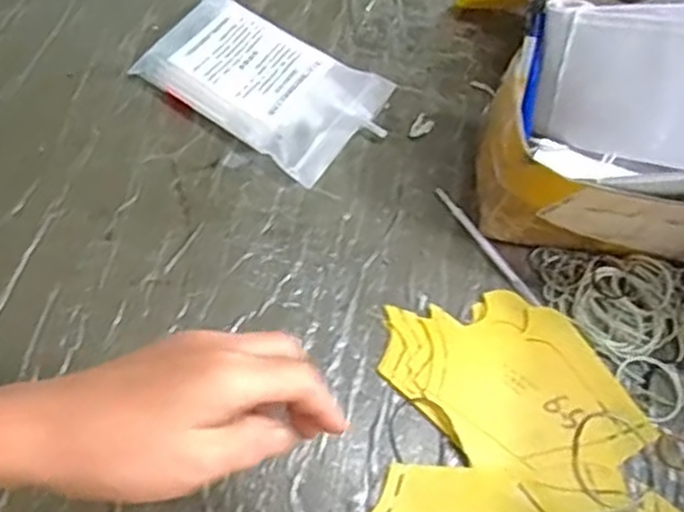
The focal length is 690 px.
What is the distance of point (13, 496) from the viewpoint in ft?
1.210

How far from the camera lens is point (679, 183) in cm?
43.4

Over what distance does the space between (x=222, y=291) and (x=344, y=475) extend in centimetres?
14.0

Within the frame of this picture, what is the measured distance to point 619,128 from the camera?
0.484 metres

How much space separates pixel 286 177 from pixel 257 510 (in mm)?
235

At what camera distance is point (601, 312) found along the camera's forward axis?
492mm

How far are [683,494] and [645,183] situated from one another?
0.185m

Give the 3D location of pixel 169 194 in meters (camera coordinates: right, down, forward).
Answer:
(-0.124, -0.044, 0.488)

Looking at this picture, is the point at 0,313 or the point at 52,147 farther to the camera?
the point at 52,147

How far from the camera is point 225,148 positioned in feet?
1.699

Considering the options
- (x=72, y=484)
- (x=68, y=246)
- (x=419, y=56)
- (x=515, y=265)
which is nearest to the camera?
(x=72, y=484)

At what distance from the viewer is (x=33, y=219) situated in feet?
1.504

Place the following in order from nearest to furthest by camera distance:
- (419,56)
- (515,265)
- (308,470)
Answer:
(308,470) < (515,265) < (419,56)

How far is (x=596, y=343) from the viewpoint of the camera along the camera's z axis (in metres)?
0.483

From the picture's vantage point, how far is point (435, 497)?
0.415 metres

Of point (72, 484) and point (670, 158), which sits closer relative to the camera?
point (72, 484)

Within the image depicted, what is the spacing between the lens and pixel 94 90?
521 millimetres

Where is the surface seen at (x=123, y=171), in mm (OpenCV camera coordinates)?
(-159, -62, 489)

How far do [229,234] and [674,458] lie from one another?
1.016 feet

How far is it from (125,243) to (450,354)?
0.228 m

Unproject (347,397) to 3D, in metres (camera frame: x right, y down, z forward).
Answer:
(0.002, 0.089, 0.438)

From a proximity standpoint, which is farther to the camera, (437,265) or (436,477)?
(437,265)

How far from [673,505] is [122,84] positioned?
467 millimetres
